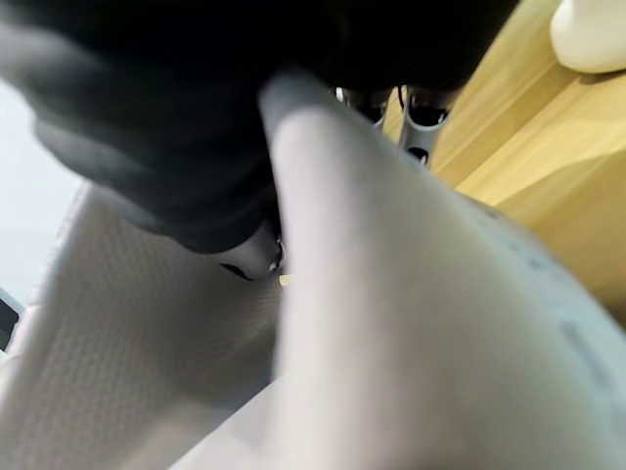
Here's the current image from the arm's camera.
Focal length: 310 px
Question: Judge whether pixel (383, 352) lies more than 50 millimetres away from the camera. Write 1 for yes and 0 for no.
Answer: 0

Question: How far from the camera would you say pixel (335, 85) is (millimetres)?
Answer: 78 millimetres

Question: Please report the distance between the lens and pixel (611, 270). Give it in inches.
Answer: 3.6 inches

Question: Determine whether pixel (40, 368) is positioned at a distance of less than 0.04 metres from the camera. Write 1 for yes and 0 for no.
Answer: 0

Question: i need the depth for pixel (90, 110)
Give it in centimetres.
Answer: 4.3 centimetres

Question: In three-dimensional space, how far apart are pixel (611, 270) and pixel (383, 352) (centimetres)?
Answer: 10.4 centimetres

